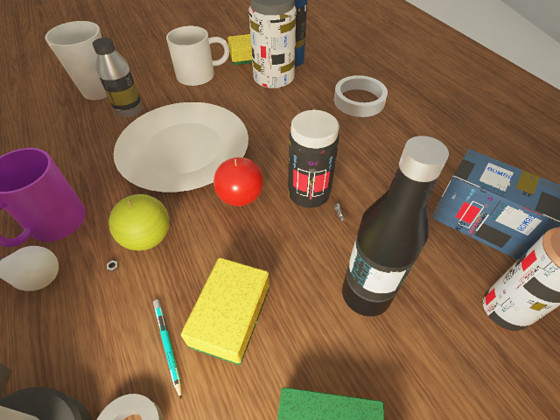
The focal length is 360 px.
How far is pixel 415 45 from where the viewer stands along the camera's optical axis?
80.0 cm

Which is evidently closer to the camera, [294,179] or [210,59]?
[294,179]

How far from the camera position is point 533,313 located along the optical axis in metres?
0.366

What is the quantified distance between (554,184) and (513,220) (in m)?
0.067

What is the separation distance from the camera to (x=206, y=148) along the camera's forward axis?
1.940 feet

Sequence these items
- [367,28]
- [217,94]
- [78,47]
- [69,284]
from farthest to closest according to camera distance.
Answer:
[367,28]
[217,94]
[78,47]
[69,284]

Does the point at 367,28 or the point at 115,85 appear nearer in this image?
the point at 115,85

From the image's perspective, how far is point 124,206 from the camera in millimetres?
437

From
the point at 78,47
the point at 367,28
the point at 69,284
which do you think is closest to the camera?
the point at 69,284

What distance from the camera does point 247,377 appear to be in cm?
38.0

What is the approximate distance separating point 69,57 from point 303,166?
45.5 cm

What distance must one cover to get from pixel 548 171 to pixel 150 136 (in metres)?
0.638

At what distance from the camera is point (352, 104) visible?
24.83 inches

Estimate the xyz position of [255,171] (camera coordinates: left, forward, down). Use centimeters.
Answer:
(3.3, 49.0, -5.3)

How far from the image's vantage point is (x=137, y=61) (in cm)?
76.4

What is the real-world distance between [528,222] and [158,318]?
0.440 m

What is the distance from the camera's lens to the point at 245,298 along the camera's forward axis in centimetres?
39.2

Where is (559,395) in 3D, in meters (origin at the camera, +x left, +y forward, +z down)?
(-0.284, 0.368, 0.188)

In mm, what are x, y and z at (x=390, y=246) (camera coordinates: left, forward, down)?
(-94, 308, 31)

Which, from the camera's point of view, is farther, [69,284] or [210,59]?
[210,59]

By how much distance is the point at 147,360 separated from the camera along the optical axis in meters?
0.391

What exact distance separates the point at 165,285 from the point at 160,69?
0.497 meters

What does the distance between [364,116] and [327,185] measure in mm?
223
